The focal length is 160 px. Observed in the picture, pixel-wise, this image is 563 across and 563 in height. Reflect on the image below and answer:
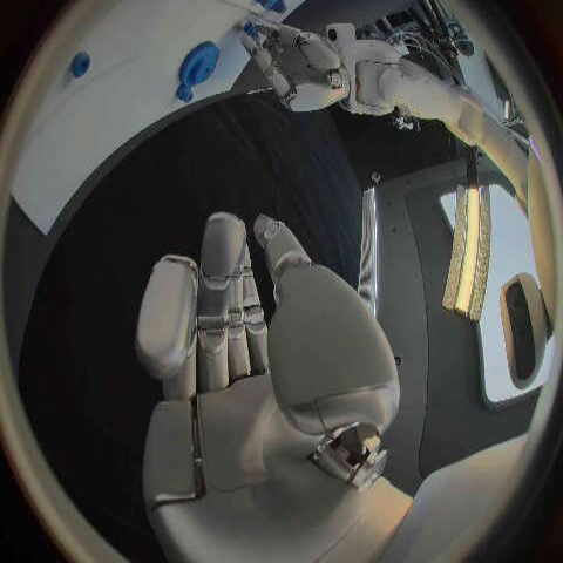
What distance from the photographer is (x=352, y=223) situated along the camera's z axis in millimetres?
1780

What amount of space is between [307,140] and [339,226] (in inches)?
28.51

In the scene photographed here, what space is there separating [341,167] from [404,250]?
3.640ft

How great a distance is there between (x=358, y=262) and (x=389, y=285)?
0.488 m

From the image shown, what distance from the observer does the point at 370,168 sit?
6.862ft

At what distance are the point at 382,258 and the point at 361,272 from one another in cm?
30.7

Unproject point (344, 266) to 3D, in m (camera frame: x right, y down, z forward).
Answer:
(0.669, -0.110, 1.510)

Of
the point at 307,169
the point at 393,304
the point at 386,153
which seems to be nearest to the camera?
the point at 307,169

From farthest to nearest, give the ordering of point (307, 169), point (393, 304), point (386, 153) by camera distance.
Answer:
point (386, 153), point (393, 304), point (307, 169)

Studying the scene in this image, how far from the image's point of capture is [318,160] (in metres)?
1.231

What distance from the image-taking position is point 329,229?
1286 mm

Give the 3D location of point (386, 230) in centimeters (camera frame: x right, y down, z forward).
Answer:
(145.6, -53.7, 178.9)

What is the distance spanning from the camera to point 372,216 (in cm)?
205.3

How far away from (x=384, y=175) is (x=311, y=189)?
1.996 meters

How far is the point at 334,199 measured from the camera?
142.0cm

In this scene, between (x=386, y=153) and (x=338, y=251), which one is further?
(x=386, y=153)

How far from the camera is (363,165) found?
2110 mm

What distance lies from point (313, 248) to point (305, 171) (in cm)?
46.6

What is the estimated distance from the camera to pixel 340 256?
145.1 centimetres

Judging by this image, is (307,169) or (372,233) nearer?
(307,169)

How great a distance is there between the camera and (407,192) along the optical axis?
1713mm

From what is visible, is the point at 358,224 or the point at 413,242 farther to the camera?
the point at 358,224

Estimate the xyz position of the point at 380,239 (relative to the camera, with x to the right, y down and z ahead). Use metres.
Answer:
(1.360, -0.430, 1.811)
